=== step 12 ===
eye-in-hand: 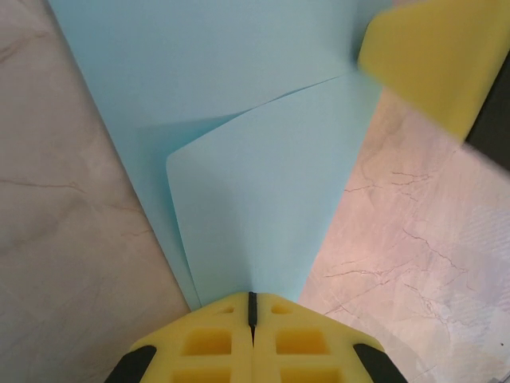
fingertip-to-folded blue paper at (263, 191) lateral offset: Right 0.3 centimeters.
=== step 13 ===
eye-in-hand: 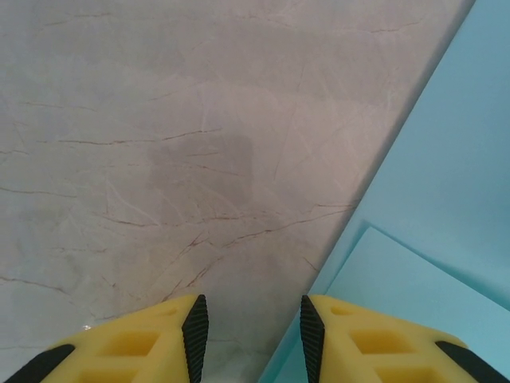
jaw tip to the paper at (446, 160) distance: 7.9 centimeters.
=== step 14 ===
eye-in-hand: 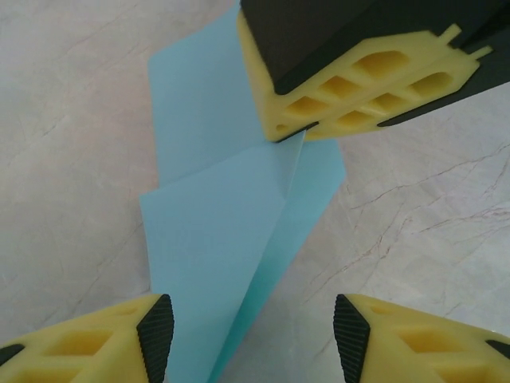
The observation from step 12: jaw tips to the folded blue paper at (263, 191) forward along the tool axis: 1.1 centimeters.
